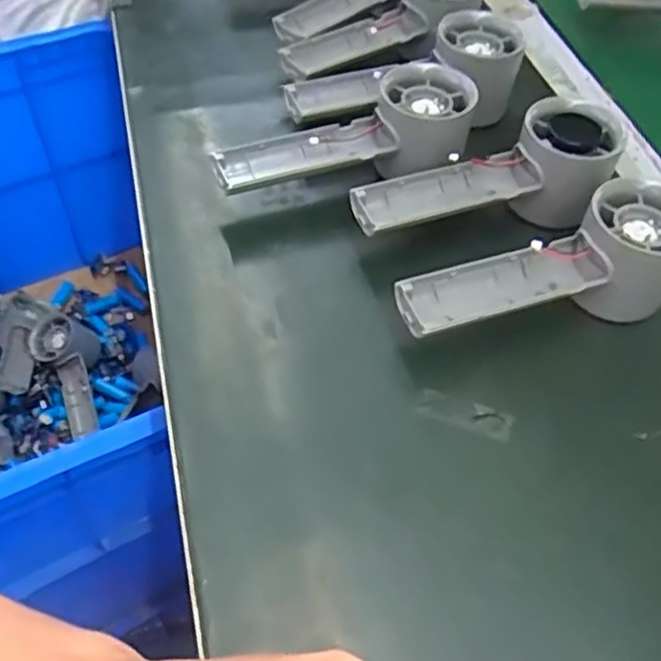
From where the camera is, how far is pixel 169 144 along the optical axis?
0.465m

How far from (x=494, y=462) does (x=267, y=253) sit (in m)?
0.178

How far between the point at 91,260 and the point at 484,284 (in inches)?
26.16

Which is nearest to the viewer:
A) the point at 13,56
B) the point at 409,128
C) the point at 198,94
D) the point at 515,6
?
the point at 409,128

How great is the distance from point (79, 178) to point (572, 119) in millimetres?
597

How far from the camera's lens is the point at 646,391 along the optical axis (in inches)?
13.98

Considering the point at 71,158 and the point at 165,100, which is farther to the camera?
the point at 71,158

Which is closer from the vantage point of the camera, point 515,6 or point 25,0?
point 515,6

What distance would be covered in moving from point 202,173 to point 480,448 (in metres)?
0.244

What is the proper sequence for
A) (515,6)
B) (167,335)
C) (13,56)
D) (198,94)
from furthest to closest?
(13,56), (515,6), (198,94), (167,335)

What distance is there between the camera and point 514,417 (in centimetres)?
34.6

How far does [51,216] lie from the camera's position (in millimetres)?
837

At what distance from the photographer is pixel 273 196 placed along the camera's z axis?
433mm

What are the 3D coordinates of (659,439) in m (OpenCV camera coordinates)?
(0.159, 0.053, 0.341)

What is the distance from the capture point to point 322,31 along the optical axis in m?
0.496

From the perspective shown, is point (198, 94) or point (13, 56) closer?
point (198, 94)

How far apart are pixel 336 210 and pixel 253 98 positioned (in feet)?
0.369

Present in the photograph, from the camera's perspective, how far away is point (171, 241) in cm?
40.3

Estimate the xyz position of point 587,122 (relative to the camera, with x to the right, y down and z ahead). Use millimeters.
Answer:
(149, -120, 407)

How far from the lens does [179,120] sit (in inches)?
18.82

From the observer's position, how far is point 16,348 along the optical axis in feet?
2.564

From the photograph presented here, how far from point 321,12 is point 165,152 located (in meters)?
0.162

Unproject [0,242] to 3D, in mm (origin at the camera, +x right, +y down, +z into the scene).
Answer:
(-386, -103, 825)
